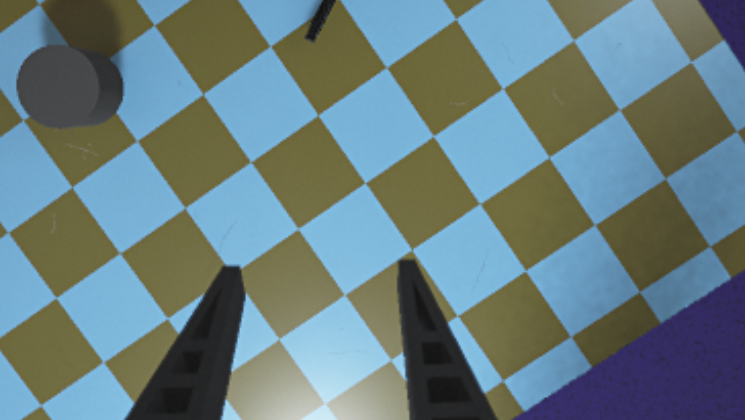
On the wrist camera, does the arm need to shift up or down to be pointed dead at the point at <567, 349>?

down

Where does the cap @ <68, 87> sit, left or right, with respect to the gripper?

left

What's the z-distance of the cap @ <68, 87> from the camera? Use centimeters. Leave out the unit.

32

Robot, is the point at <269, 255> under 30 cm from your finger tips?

Yes.

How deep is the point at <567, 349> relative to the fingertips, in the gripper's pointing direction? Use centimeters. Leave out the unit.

14

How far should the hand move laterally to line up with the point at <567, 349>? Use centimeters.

14 right

